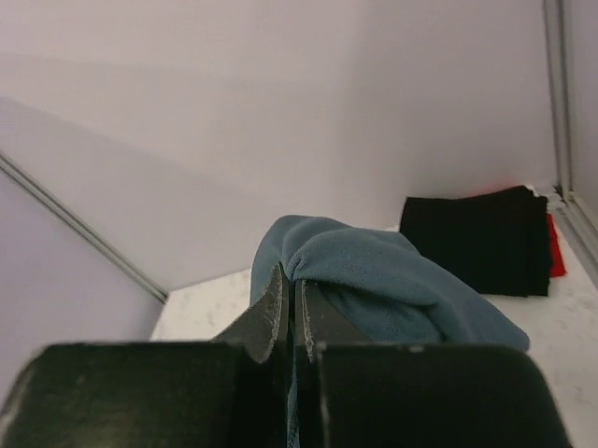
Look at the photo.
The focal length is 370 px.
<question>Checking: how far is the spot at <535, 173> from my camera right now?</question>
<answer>Roughly 79.6 centimetres from the viewpoint.</answer>
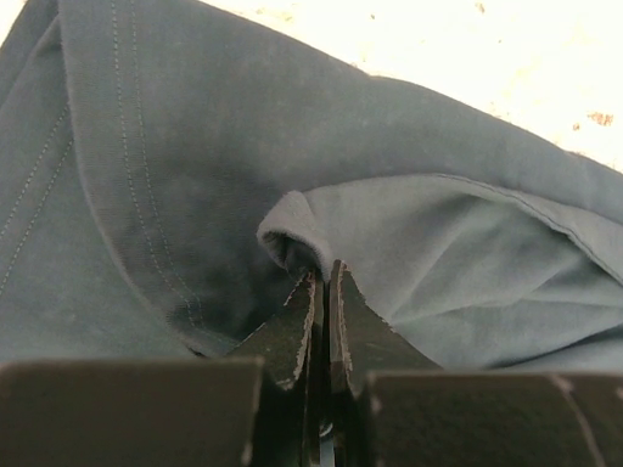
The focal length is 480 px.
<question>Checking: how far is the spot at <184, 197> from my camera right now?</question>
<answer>Roughly 16.7 centimetres from the viewpoint.</answer>
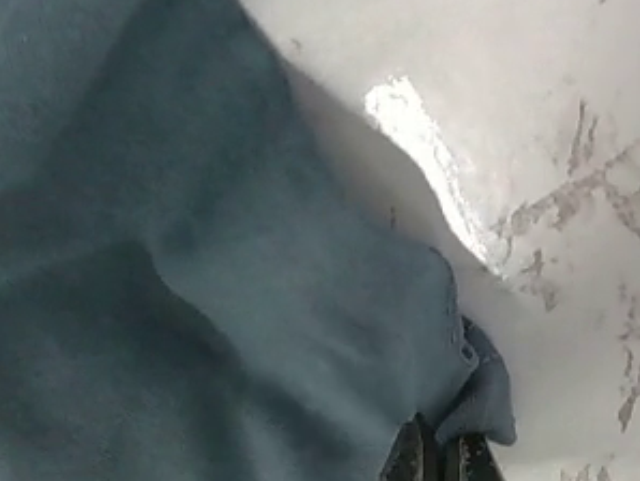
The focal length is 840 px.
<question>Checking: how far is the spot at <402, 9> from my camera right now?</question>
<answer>Roughly 12.7 centimetres from the viewpoint.</answer>
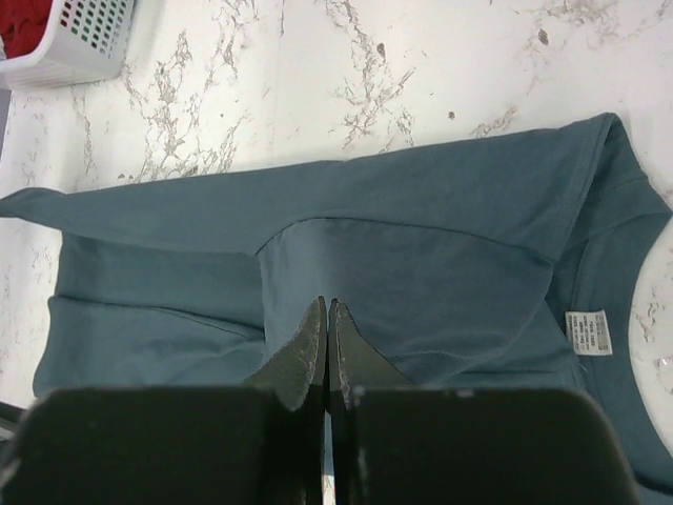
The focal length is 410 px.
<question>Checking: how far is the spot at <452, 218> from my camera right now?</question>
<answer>Roughly 29.5 centimetres from the viewpoint.</answer>
